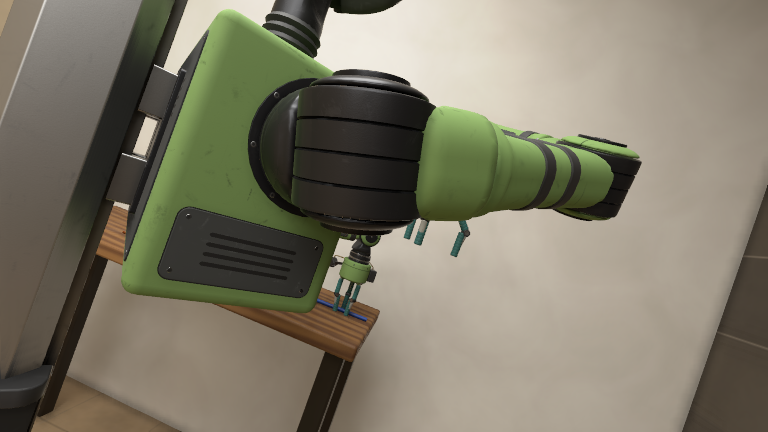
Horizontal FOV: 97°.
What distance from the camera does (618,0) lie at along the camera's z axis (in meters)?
1.292

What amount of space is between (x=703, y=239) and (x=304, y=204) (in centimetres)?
154.4

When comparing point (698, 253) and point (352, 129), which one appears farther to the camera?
point (698, 253)

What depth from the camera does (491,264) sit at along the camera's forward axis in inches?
51.06

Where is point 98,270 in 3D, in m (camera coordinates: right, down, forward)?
(-1.053, 0.201, 1.270)

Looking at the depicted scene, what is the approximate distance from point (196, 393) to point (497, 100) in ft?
5.530

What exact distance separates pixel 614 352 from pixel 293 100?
143.9 centimetres

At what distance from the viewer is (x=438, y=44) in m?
1.368

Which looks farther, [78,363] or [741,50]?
[78,363]

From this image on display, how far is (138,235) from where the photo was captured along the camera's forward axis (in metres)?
0.250

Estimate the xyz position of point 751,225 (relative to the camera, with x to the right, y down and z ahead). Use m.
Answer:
(1.278, 0.033, 1.197)

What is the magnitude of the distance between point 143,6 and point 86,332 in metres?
1.765

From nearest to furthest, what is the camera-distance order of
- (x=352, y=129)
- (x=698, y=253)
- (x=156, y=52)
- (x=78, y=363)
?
1. (x=352, y=129)
2. (x=156, y=52)
3. (x=698, y=253)
4. (x=78, y=363)

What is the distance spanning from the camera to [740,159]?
1.212 meters

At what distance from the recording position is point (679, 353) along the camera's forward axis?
120.3 cm

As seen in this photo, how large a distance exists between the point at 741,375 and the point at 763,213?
0.549 metres

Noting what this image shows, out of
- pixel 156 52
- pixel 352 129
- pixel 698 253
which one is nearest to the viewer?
pixel 352 129

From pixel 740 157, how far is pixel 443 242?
1078 millimetres

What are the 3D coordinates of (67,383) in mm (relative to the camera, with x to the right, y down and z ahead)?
(-1331, 705, 1448)

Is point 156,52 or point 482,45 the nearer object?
point 156,52

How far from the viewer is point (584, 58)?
1.296m

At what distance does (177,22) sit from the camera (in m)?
0.315

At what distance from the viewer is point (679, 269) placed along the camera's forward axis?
1.217 m
